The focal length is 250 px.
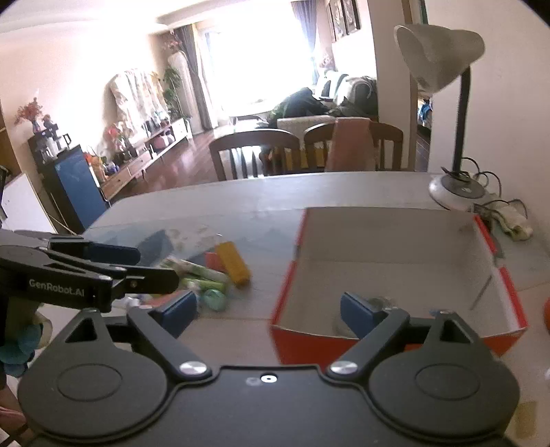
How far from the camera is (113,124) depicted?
8.968ft

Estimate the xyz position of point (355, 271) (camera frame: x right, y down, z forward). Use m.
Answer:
(0.140, 0.058, 0.399)

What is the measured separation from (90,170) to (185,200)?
2.295 m

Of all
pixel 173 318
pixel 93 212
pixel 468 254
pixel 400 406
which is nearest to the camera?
pixel 400 406

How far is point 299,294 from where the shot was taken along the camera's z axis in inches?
13.08

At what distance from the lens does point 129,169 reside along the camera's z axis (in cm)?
275.9

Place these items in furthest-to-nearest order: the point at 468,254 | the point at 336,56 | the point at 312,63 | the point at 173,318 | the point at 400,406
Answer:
the point at 312,63 > the point at 336,56 > the point at 468,254 > the point at 173,318 > the point at 400,406

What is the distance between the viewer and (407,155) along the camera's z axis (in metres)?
2.007

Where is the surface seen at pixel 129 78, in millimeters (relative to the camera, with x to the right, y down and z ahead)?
(-2008, -2257, 2774)

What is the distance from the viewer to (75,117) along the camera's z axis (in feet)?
6.868

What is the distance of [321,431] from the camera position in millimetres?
38

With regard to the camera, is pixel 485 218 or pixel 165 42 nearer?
pixel 485 218

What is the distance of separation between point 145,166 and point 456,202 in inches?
136.19

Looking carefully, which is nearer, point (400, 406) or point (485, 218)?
point (400, 406)

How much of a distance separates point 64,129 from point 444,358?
3.221 meters

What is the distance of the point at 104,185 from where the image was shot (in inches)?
92.41

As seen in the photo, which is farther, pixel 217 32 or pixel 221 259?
pixel 217 32

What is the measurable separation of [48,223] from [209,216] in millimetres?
1995

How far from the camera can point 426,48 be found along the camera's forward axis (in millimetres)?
298

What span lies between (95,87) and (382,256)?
3.628 meters

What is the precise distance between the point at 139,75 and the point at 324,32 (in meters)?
3.092

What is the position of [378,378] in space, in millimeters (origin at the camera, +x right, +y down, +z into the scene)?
(26, 34, 51)

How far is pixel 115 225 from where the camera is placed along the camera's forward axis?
2.232ft
